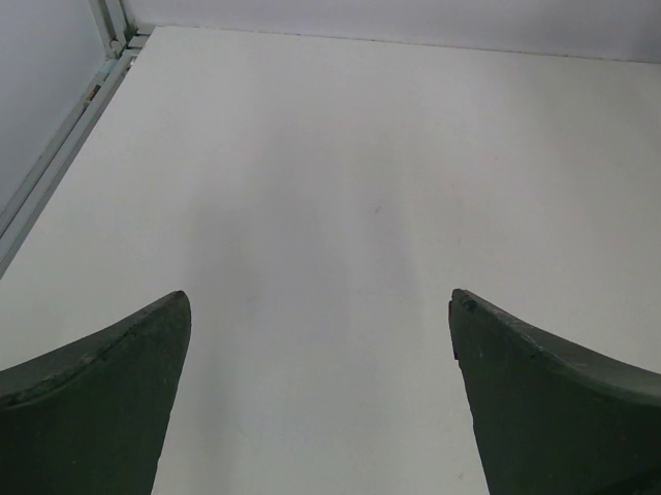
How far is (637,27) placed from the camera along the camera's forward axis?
1.529 ft

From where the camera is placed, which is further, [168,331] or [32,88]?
[32,88]

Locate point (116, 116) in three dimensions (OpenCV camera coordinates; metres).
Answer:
(-0.187, -0.115, 0.383)

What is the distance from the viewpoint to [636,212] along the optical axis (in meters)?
0.346

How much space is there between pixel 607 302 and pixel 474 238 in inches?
3.69

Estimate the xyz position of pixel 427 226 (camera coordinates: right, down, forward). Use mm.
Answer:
(70, -15, 325)

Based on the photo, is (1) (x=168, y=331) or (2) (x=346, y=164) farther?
(2) (x=346, y=164)

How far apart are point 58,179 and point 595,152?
45.5 cm

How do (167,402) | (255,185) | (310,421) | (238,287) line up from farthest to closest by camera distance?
(255,185), (238,287), (310,421), (167,402)

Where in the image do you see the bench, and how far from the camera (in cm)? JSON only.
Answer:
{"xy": [348, 155], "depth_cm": 36.8}

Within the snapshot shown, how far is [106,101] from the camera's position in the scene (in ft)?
1.372

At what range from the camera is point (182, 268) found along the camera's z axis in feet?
0.956

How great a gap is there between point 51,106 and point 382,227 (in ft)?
1.056

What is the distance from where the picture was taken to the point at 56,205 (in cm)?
31.8

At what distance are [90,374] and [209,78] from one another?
1.302 feet

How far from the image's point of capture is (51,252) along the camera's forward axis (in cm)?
29.4

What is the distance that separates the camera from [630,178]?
1.215 ft

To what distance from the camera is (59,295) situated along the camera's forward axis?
0.897 ft
